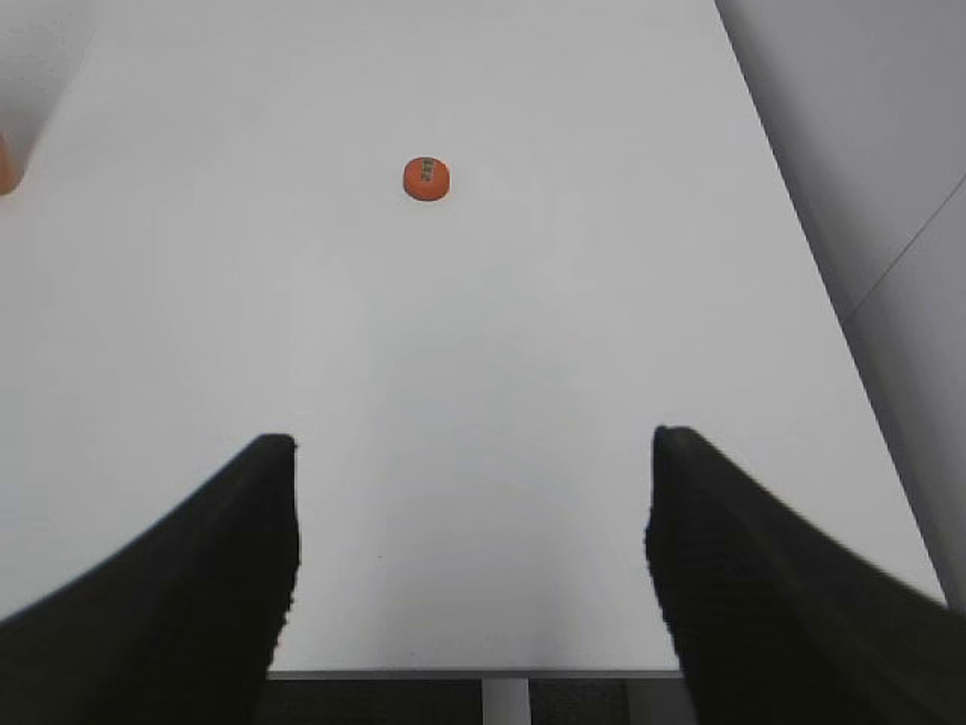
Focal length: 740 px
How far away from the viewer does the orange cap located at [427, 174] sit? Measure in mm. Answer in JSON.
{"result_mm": 452}

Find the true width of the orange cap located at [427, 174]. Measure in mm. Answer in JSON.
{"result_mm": 28}

